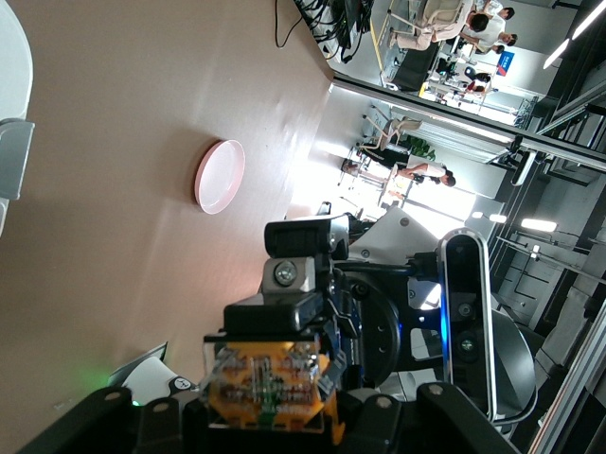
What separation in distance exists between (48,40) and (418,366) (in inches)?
19.95

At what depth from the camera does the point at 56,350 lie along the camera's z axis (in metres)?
0.60

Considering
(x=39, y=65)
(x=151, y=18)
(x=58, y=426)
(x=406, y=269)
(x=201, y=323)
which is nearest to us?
(x=58, y=426)

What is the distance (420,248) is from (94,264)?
572mm

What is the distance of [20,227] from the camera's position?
1.521 feet

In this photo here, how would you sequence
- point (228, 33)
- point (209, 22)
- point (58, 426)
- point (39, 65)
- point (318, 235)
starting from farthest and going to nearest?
point (228, 33), point (209, 22), point (39, 65), point (318, 235), point (58, 426)

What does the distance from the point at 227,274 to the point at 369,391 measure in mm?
1076

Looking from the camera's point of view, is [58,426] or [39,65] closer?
[58,426]

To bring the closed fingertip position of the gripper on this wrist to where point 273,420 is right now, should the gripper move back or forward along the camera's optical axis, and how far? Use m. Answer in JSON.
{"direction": "back", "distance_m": 0.056}

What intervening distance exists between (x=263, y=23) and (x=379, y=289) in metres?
0.78

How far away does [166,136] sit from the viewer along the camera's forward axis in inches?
25.87

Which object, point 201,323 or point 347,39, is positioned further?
point 347,39

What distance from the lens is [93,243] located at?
59.3 cm

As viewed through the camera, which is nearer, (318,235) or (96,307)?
(318,235)

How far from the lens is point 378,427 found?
99mm

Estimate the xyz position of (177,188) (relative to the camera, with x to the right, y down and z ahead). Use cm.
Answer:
(-26.3, -8.7, 75.0)

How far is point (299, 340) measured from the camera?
110 mm

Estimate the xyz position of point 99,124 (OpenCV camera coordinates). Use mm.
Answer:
(-294, -152, 519)

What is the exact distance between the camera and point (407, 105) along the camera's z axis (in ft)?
4.17

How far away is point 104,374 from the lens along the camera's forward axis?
0.76 meters

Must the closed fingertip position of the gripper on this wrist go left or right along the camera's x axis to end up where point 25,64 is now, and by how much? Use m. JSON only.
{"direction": "left", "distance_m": 0.194}

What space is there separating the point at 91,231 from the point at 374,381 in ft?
1.78

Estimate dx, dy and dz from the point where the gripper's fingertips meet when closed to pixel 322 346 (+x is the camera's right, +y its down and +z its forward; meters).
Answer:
(0.016, -0.021, -0.034)

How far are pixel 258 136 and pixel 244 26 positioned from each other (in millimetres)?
303

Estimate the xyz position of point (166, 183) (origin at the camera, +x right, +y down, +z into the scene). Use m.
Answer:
(-0.270, -0.093, 0.707)

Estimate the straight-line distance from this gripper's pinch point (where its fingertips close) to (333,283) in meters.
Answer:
0.04

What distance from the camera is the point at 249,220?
116.0 centimetres
